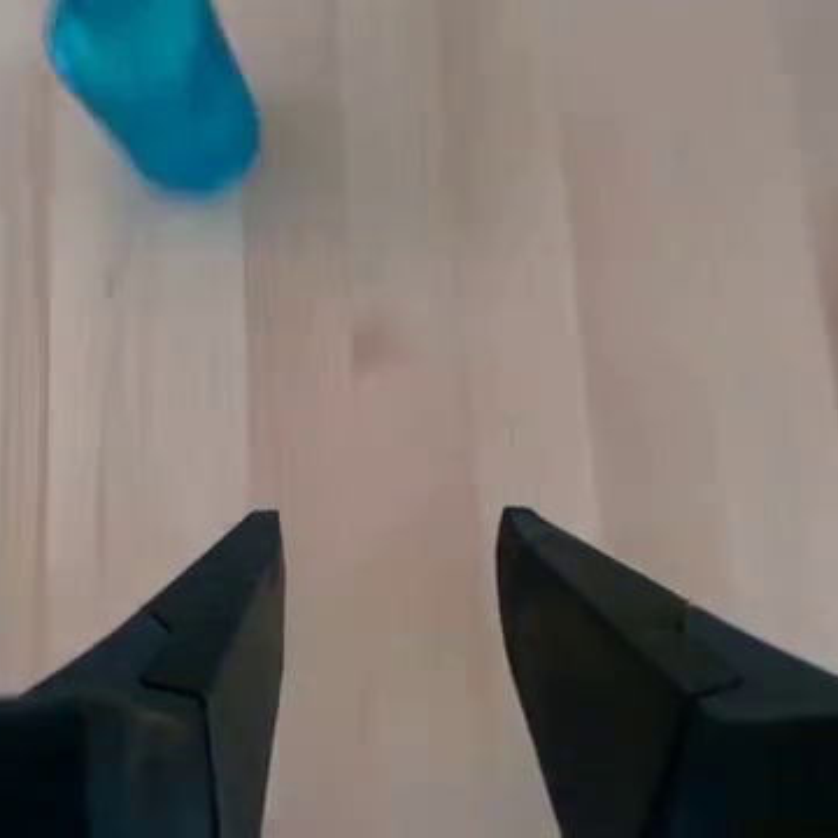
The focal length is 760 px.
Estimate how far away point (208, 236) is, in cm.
34.8
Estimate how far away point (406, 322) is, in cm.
32.6
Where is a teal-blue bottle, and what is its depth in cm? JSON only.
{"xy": [143, 57], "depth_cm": 26.7}
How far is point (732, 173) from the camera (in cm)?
31.0
